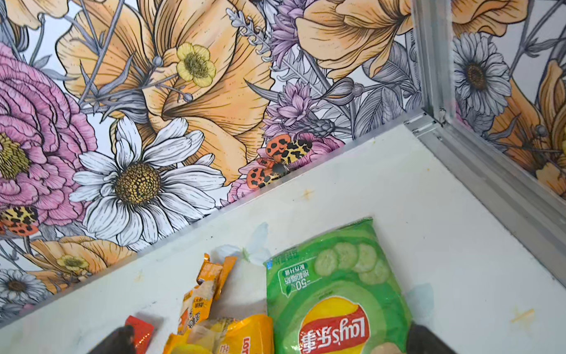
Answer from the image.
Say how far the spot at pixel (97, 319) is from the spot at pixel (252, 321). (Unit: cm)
39.8 cm
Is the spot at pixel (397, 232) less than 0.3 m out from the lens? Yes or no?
no
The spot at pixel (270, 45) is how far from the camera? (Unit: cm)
43.4 cm
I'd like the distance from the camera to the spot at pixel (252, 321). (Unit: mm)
325 mm
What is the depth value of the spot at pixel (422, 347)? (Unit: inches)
3.3 in
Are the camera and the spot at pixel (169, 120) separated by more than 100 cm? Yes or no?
no
